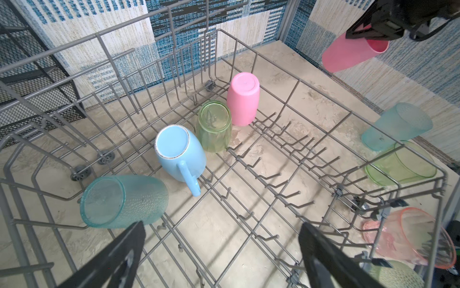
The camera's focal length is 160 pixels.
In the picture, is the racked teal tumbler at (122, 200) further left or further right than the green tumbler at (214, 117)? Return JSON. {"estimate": "left"}
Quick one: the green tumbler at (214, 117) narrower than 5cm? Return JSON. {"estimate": false}
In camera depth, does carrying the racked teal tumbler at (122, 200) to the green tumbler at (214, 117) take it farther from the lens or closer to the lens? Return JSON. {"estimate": "farther"}
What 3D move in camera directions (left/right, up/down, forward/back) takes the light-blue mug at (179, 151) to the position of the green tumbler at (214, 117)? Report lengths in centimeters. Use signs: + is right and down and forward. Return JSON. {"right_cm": 5.2, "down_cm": -5.6, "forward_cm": 5.2}
